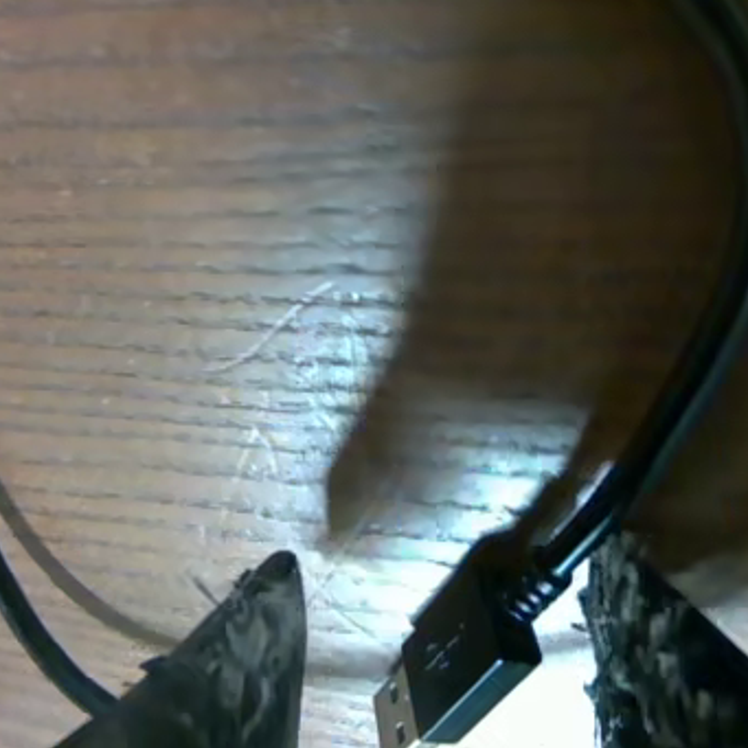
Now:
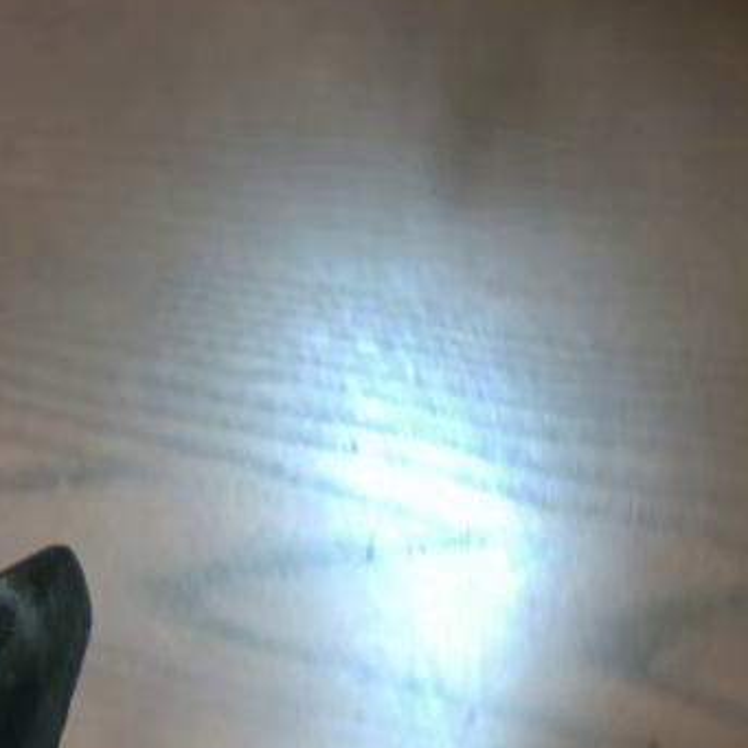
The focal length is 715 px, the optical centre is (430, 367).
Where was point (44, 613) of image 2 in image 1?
on the gripper
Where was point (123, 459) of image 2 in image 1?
out of view
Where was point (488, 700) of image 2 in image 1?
out of view
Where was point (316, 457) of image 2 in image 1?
out of view
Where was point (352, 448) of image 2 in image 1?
out of view
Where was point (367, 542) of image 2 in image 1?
out of view
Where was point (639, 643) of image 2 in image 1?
out of view
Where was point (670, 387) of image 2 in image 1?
out of view
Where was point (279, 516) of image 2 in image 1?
out of view
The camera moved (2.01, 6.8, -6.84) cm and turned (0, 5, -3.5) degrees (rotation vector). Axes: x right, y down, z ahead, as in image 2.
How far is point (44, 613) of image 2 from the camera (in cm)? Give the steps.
Same point in image 1: it moves with the camera, so can't triangulate
Depth by eye ≈ 8.4 cm
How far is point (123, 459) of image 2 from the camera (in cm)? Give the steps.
Same point in image 1: out of view, so can't triangulate
Depth by eye ≈ 21.1 cm
